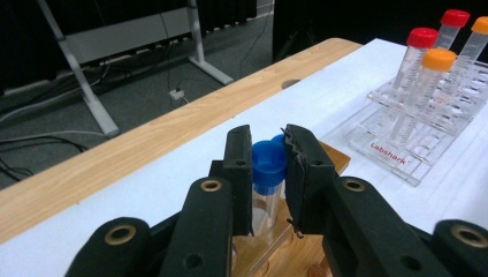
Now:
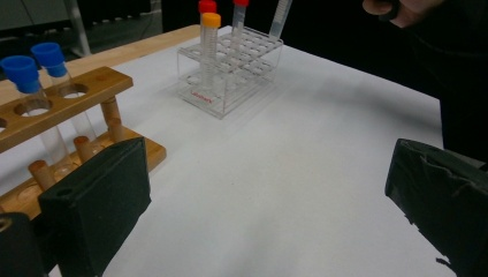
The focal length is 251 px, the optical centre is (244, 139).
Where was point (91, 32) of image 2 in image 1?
[205, 41]
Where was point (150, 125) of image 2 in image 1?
hidden
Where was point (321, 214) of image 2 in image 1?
out of view
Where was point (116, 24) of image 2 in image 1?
[225, 31]
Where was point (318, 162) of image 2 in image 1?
out of view
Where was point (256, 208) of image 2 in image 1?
out of view
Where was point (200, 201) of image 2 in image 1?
out of view
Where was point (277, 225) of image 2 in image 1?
out of view
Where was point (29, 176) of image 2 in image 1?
hidden
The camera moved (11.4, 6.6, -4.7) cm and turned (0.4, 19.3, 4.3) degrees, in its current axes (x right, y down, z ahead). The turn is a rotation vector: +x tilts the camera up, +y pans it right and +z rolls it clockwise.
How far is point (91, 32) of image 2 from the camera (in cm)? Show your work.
Same point in image 1: (205, 41)
Lens distortion: small
With the camera's turn undone = (205, 41) rotated by (-0.4, -19.3, -4.3) degrees = (102, 38)
Parallax in x = 102 - 91 = 11 px
Pixels from centre = 102 - 244 = -142 px
Depth = (focal length * move right - pixels from centre * move ahead) / parallax = (251 * 11.4 - (-142) * (-4.7)) / 11 = (2861.4 - 667.4) / 11 = 2194 / 11 = 199.5 cm
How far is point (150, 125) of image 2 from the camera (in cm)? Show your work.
Same point in image 1: hidden, so can't triangulate
Estimated depth ~ 31.1 cm
